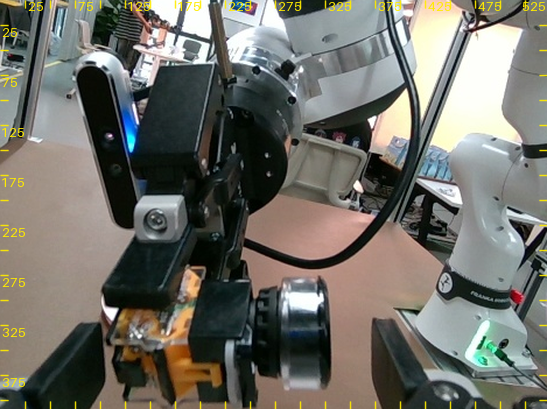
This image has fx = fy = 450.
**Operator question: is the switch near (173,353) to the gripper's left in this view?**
yes

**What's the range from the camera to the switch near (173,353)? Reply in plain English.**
Roughly 15.9 centimeters from the viewpoint.

